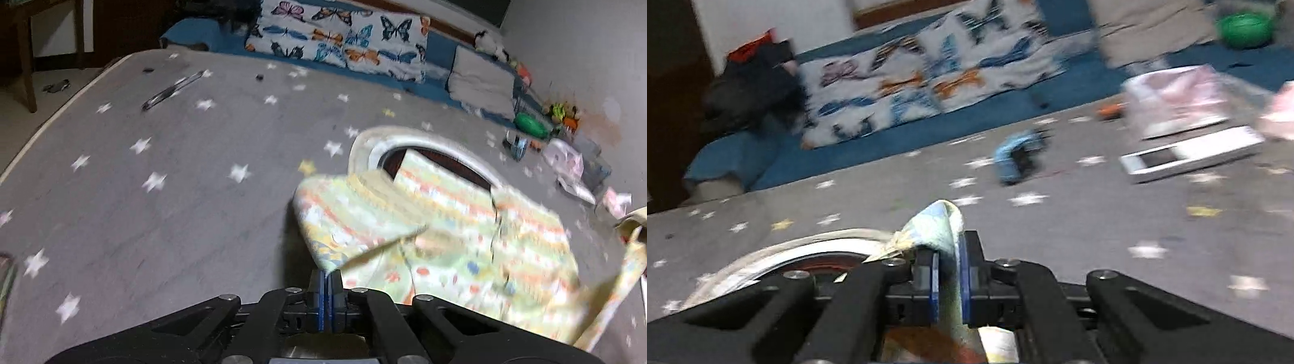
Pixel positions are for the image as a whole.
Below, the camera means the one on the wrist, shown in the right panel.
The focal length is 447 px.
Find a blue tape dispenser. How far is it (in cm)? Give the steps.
Position in the image: (1017, 154)
Edges: (1005, 140), (1033, 169)
Apparent size = √((1033 − 1005)² + (169 − 140)²) = 40 px
Actual size ≈ 4.6 cm
Depth = focal length × actual size / apparent size = 447 × 4.6 / 40 = 51.4 cm
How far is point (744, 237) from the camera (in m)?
0.55
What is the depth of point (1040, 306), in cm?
7.8
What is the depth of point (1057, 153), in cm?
54.1
